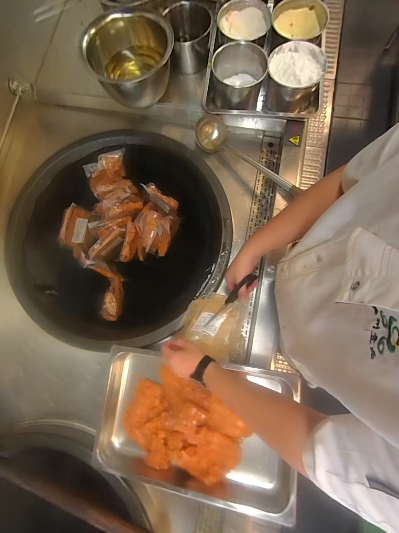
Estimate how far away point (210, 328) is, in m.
0.672
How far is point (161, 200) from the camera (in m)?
0.839
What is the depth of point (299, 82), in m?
0.731
